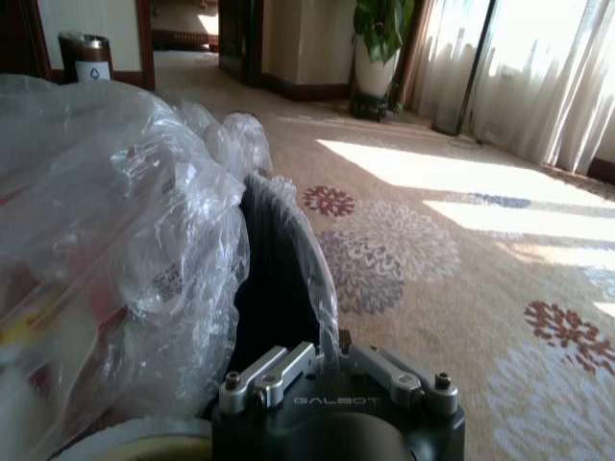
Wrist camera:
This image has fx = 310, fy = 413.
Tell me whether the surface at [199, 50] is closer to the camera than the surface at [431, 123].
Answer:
Nope
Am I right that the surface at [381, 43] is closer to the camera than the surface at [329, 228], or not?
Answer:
Nope
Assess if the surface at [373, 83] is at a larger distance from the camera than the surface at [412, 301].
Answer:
Yep
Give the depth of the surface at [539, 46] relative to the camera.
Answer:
1.98 m.
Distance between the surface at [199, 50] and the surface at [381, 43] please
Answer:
About 2.49 m apart.
